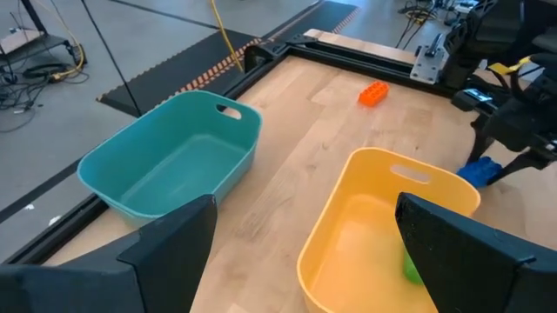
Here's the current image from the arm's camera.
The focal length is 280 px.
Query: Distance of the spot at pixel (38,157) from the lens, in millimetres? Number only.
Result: 1544
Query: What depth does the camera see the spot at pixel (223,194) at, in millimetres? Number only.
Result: 358
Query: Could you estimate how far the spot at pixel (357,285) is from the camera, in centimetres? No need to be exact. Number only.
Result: 30
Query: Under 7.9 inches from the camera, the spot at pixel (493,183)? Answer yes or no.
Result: no
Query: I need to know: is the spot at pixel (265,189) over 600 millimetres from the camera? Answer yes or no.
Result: no
